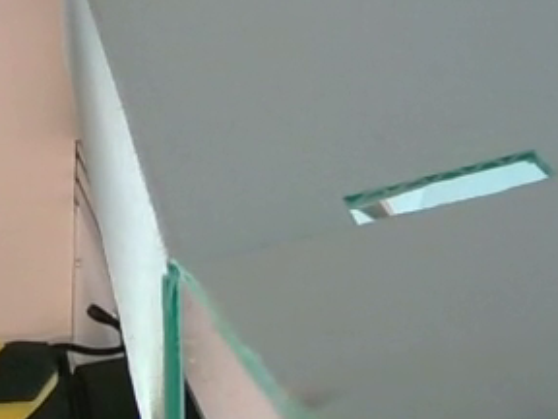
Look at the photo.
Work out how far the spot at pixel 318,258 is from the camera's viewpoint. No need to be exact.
7 cm
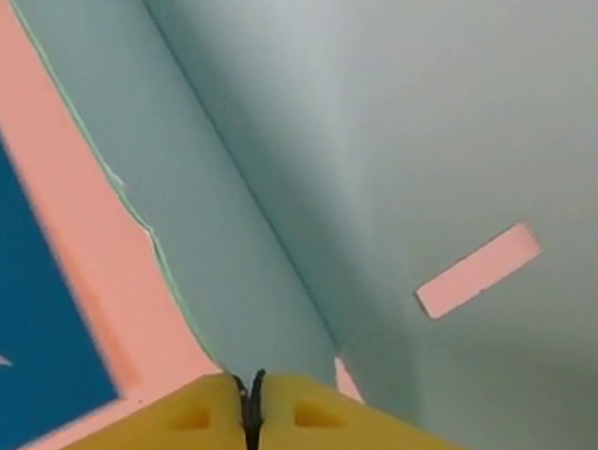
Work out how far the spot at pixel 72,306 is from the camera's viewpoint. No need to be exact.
54 cm
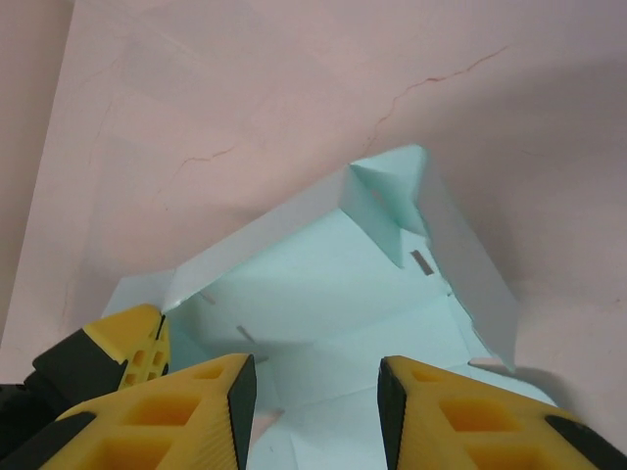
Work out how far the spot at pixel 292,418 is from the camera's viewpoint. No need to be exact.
28 cm
